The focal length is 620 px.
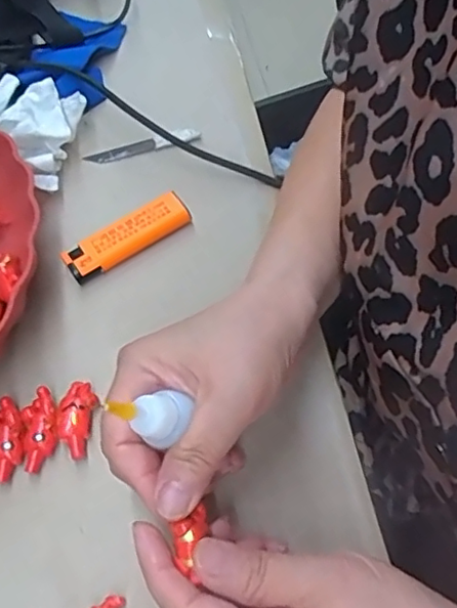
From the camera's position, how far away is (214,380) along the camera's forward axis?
0.854 ft

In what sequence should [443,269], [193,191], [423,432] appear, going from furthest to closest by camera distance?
1. [193,191]
2. [423,432]
3. [443,269]

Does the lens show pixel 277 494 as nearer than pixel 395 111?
No

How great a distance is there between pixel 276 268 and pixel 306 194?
0.201 feet

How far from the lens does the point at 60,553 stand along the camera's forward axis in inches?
12.11

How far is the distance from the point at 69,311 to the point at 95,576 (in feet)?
0.487

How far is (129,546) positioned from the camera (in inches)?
11.96

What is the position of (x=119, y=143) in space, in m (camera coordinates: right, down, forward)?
(-0.077, -0.113, 0.432)

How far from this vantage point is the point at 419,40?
260 mm

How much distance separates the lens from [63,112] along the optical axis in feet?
1.367

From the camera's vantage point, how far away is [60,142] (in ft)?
1.365

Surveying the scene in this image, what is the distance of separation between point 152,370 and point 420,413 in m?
0.114

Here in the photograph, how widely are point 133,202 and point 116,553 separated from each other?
22.0 centimetres

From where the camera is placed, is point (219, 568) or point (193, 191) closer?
point (219, 568)

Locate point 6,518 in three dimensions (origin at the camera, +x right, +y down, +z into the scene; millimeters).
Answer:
(-113, 109, 319)

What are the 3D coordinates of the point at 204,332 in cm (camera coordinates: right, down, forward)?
(-1.1, 1.2, 27.2)

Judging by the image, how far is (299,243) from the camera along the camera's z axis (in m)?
0.310

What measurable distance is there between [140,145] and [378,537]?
0.288 m

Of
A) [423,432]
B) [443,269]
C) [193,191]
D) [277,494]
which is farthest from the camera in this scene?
[193,191]

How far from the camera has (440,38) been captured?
0.822 ft

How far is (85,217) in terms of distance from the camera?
0.412m

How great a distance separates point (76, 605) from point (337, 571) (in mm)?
134

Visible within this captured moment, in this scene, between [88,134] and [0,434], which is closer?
[0,434]
